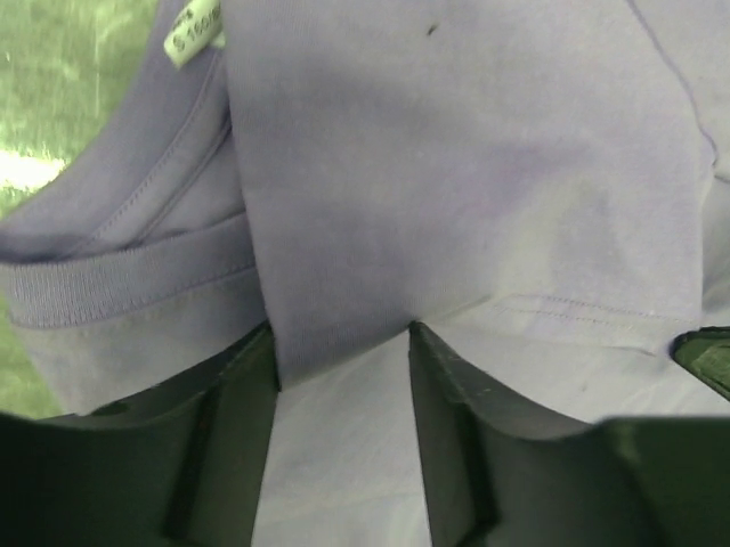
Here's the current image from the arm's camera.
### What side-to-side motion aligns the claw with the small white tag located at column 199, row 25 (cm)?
left 3.5 centimeters

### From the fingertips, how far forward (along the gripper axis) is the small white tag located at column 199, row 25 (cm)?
3.4 centimeters

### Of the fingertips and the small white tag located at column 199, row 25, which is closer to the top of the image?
the small white tag located at column 199, row 25

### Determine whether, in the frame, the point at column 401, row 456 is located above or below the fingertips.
below

